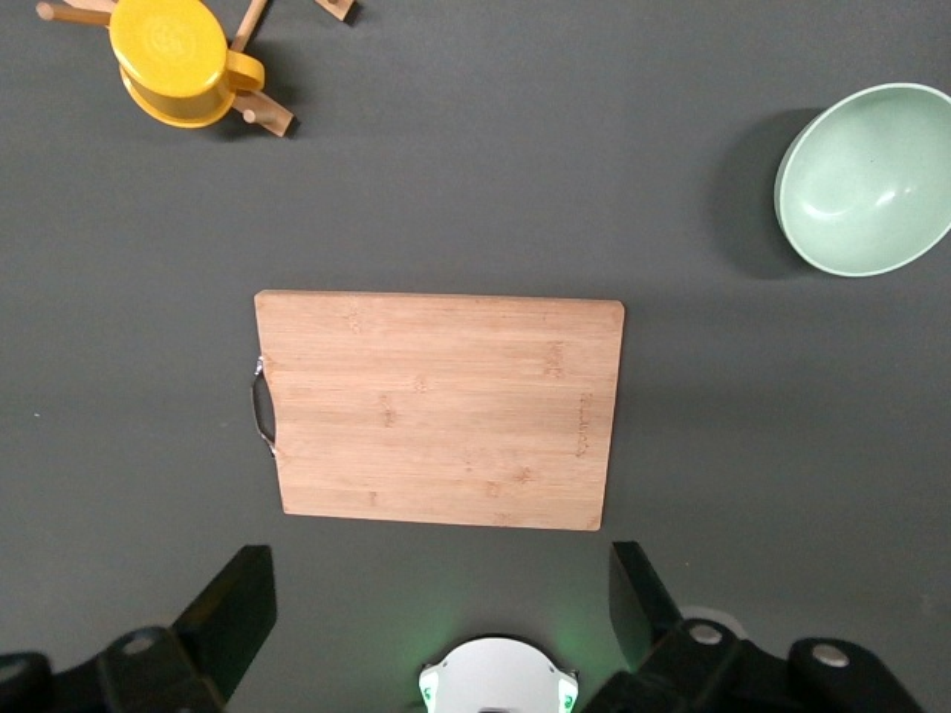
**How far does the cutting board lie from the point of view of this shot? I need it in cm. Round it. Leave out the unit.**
55

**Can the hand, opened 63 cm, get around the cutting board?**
yes

